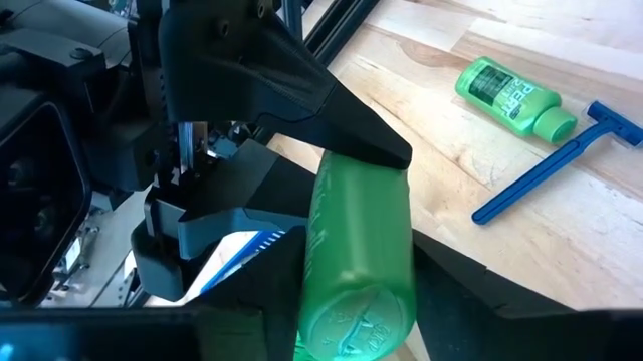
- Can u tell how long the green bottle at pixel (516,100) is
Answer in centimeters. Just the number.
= 9.8
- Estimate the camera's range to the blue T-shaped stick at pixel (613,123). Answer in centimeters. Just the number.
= 20.6
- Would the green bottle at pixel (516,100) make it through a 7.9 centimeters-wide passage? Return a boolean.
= True
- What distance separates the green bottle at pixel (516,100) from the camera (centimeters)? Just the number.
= 24.3
